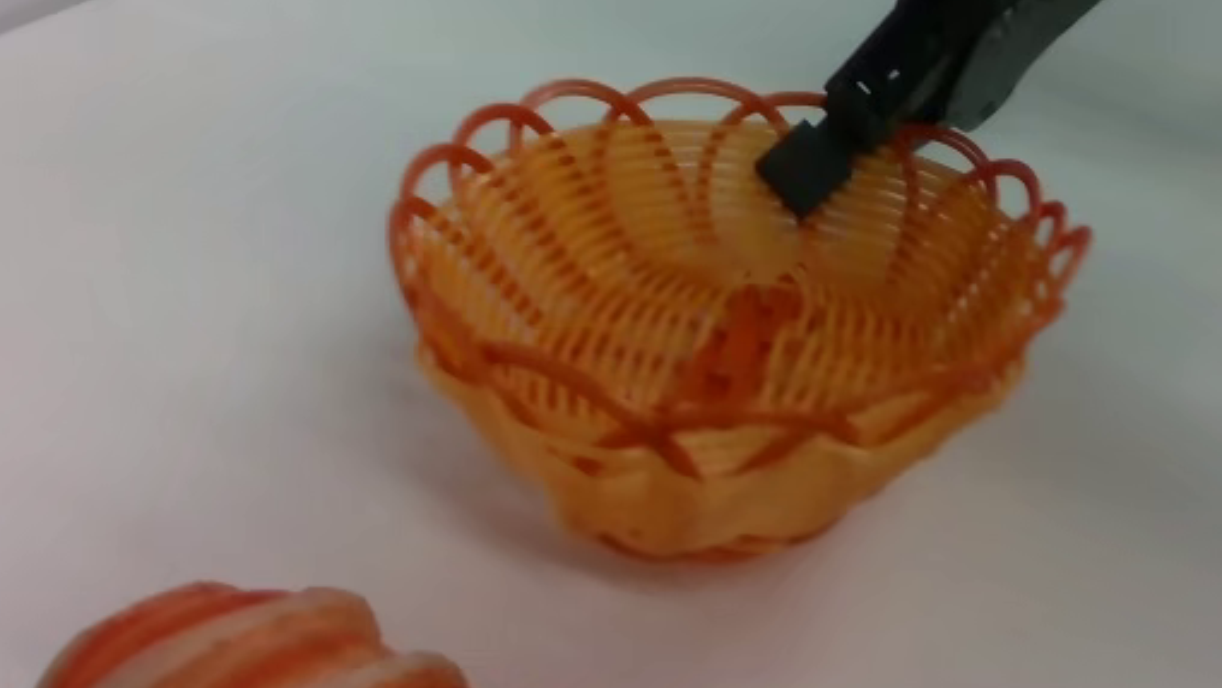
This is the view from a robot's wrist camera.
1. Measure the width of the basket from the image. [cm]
~12.5 centimeters
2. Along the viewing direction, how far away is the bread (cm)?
~20.7 centimeters
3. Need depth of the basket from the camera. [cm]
~32.8 centimeters
